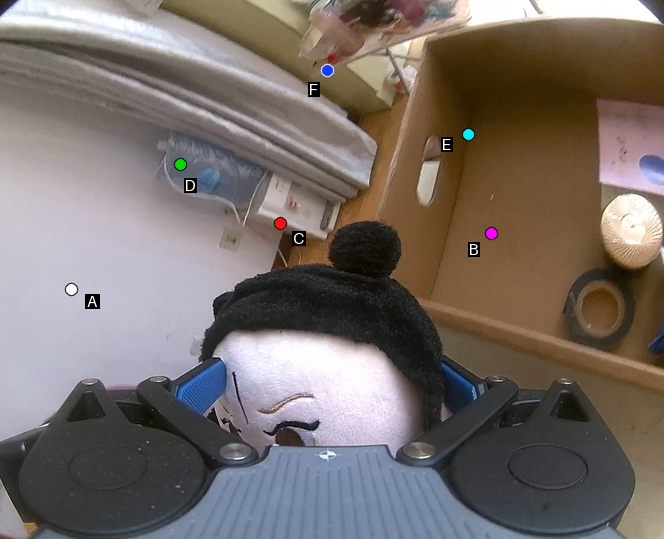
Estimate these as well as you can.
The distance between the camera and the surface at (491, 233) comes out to 11.2 in.
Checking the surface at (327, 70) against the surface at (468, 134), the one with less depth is the surface at (468, 134).
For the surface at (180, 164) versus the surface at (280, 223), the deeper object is the surface at (280, 223).
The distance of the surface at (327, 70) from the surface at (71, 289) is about 46.2 in.
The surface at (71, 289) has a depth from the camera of 35.4 in.
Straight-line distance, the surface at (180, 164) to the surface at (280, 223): 17.3 in.
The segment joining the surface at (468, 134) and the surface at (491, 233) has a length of 5.2 in.
